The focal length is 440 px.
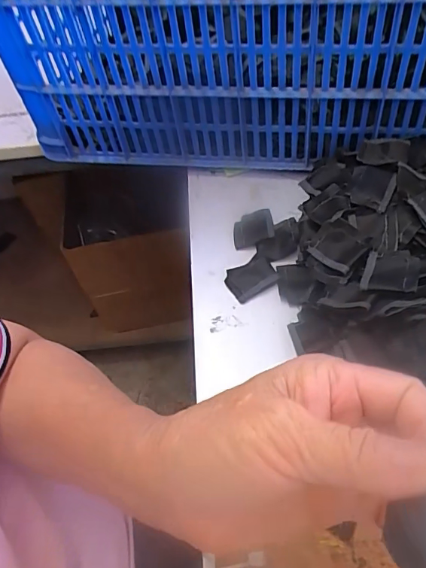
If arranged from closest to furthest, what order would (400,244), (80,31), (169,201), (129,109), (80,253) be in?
1. (400,244)
2. (80,31)
3. (129,109)
4. (80,253)
5. (169,201)

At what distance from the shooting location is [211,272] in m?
0.51

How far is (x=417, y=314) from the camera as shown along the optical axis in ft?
1.17

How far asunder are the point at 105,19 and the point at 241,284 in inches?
12.34

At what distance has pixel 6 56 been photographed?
0.56m

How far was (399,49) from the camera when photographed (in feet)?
1.48

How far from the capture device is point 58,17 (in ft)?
1.65

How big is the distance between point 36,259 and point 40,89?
115.1 cm

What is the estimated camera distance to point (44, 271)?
5.372ft

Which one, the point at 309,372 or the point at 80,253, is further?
the point at 80,253

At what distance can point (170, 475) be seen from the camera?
15.5 centimetres

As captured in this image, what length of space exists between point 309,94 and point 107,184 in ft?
2.53

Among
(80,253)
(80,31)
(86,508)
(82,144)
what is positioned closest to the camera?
(86,508)

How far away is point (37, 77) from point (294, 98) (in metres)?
0.31

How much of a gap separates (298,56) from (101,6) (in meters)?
0.21

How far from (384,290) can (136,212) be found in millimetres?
940

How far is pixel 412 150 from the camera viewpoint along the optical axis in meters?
0.49

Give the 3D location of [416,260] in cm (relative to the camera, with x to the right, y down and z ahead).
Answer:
(19.1, -2.0, 39.2)

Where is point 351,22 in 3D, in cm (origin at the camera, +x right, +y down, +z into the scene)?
(14.2, -25.9, 45.2)

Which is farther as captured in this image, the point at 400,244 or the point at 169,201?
the point at 169,201

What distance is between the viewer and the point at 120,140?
0.62 metres

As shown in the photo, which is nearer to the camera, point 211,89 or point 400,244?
point 400,244

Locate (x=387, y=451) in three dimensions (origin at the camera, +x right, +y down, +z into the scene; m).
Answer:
(0.056, 0.054, 0.129)
